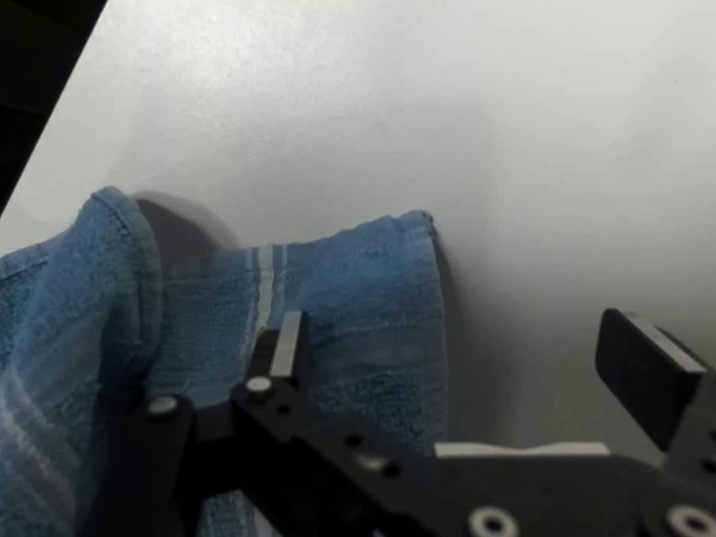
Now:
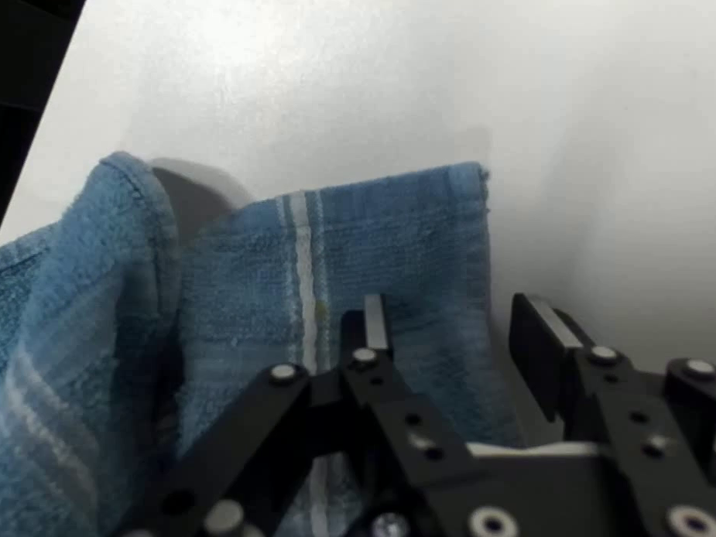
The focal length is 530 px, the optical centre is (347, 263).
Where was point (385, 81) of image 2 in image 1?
[357, 140]
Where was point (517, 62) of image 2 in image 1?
[473, 134]
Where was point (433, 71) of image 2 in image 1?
[400, 135]
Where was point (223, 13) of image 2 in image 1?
[214, 65]
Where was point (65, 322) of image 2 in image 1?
[56, 350]
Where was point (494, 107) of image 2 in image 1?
[451, 172]
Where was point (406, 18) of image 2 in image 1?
[379, 87]
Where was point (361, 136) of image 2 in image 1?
[333, 187]
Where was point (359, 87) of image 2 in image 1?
[333, 143]
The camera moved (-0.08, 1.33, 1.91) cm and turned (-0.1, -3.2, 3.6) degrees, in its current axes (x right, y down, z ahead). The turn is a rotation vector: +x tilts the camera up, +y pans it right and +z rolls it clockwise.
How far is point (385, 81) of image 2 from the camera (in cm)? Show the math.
Same point in image 1: (357, 140)
Lens distortion: small
Corrected for the turn = (357, 140) rotated by (0.1, 3.2, -3.6) degrees = (379, 137)
Shift in y = 137 - 81 = 56 px
Pixels from centre = 137 - 263 = -126 px
Depth = (focal length · move down - pixels from centre · move ahead) / shift = (530 · 1.33 - (-126) · 1.91) / 56 = (704.9 - (-240.66)) / 56 = 945.56 / 56 = 16.9 cm
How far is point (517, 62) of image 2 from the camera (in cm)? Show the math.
Same point in image 1: (473, 134)
Lens distortion: small
Corrected for the turn = (473, 134) rotated by (0.1, 3.2, -3.6) degrees = (496, 122)
Shift in y = 122 - 62 = 60 px
Pixels from centre = 122 - 263 = -141 px
Depth = (focal length · move down - pixels from centre · move ahead) / shift = (530 · 1.33 - (-141) · 1.91) / 60 = (704.9 - (-269.31)) / 60 = 974.21 / 60 = 16.2 cm
